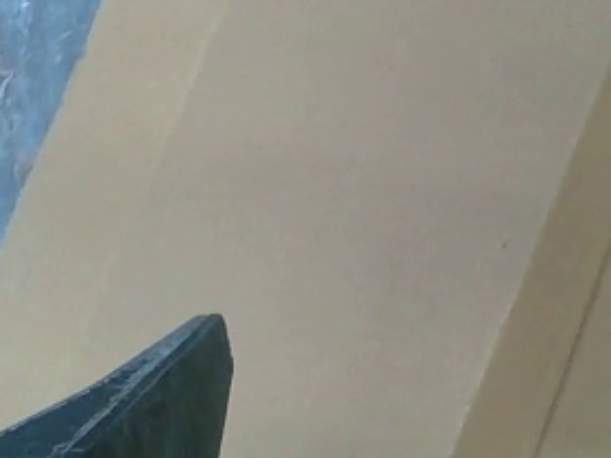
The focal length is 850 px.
Query: Which lies at a shorter distance from the camera: the spot at pixel x=291, y=125 or the spot at pixel x=164, y=20? Tell me briefly.
Result: The spot at pixel x=291, y=125 is the nearer one.
Query: If you measured straight from the spot at pixel x=70, y=199 to the spot at pixel x=40, y=356 with a ruler, what would you get? Tell me briefly.
Result: I'd say 64 millimeters.
Query: what's the real distance the spot at pixel x=291, y=125 to the spot at pixel x=62, y=81
Tell me briefly.
Result: They're about 127 millimeters apart.
